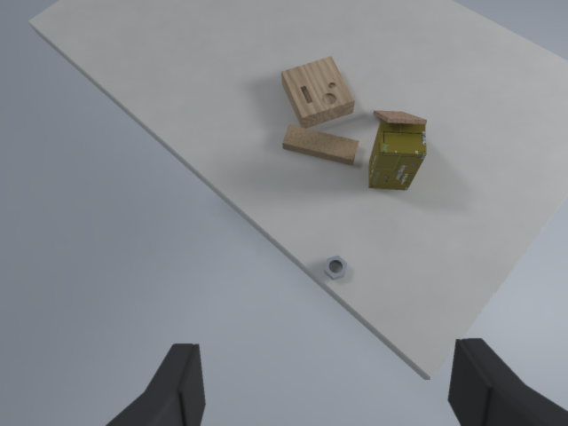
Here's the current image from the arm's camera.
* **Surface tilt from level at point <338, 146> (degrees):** 0
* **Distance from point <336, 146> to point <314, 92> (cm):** 9.1
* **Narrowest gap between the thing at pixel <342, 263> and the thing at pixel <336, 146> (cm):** 13.7
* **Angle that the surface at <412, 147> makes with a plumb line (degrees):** 90
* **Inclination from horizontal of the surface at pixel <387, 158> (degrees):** 90
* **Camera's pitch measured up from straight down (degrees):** 23
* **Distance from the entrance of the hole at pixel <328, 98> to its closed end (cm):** 0.5
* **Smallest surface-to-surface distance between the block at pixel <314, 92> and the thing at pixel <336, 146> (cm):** 0.7
